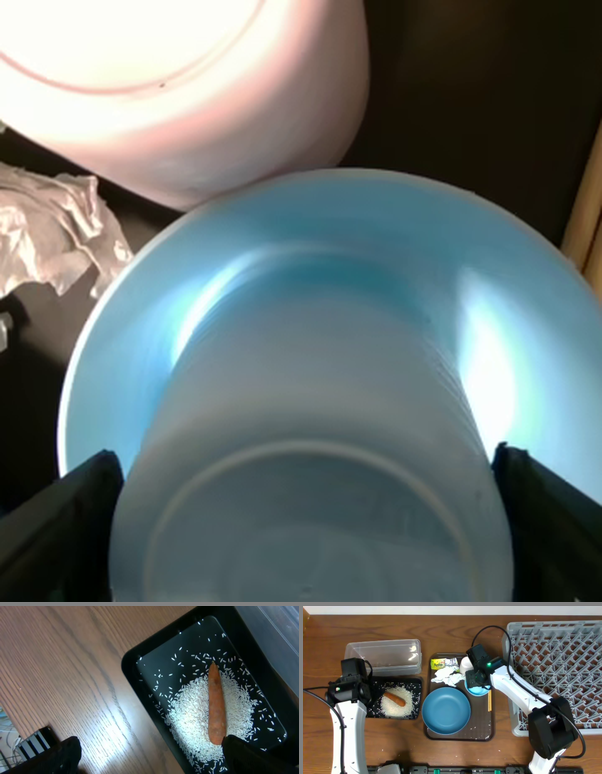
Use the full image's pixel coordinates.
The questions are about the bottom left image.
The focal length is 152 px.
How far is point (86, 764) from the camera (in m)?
0.287
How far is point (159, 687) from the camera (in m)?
0.263
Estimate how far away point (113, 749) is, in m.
0.280
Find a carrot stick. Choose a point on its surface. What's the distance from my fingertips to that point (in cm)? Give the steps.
Where the fingertips would meet: pixel (149, 744), depth ~ 9.5 cm
Carrot stick: pixel (216, 706), depth ~ 23.4 cm
Forward = object depth - fingertip depth = 23.4 - 9.5 = 13.9 cm
Right of the fingertips ~ 10.2 cm
Down from the fingertips ~ -0.9 cm
Straight-line distance = sqrt(forward**2 + right**2 + down**2) = sqrt(13.9**2 + 10.2**2 + (-0.9)**2) = 17.3 cm
